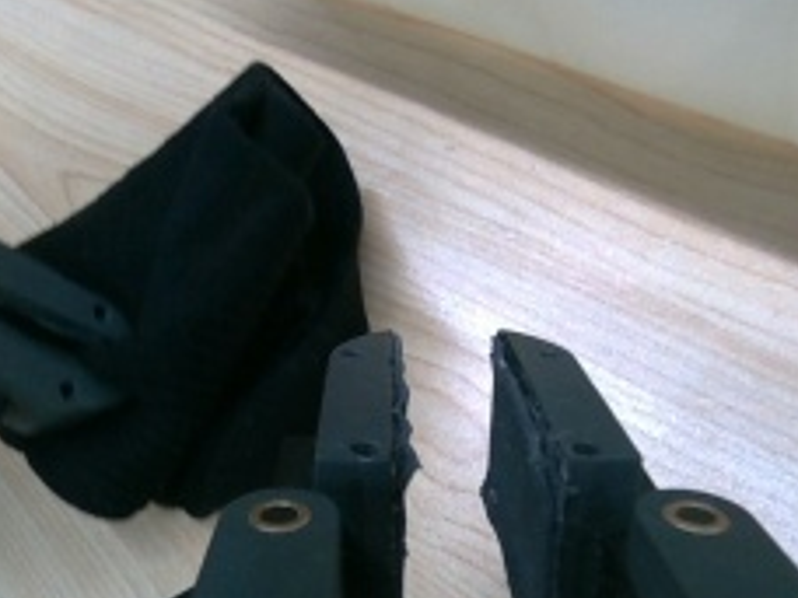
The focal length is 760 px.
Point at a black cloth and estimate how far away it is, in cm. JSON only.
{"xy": [215, 243], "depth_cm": 14.6}
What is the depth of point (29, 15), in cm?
30.2
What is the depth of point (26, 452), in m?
0.150
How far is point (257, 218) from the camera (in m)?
0.147
